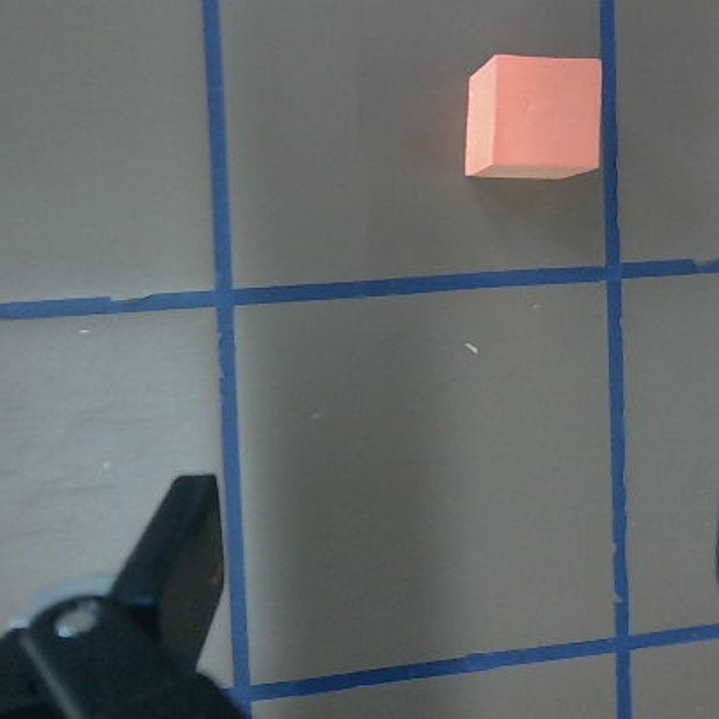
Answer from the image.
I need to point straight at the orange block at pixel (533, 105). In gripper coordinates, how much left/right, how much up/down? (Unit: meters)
right by 0.05 m and up by 0.08 m
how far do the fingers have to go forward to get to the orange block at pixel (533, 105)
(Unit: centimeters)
31 cm
